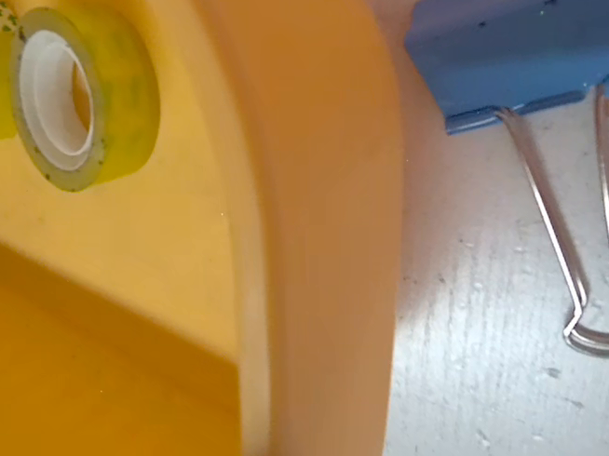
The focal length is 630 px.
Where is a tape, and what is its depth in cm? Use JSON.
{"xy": [88, 94], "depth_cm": 17.3}
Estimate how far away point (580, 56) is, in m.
0.14
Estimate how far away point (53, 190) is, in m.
0.22
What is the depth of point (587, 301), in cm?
16.7
